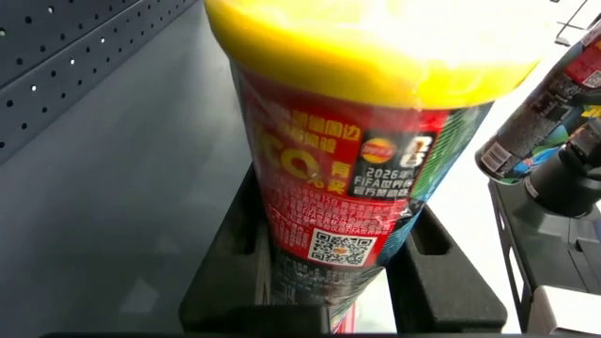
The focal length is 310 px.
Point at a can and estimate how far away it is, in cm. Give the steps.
Position in the image: (562, 103)
Edge pixels: (533, 90), (577, 130)
Apparent size = √((577 − 533)² + (130 − 90)²) = 59 px
Actual size ≈ 6.0 cm
Distance = focal length × actual size / apparent size = 310 × 6.0 / 59 = 31.5 cm
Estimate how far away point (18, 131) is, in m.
0.27
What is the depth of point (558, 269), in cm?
35.7
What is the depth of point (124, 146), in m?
0.29
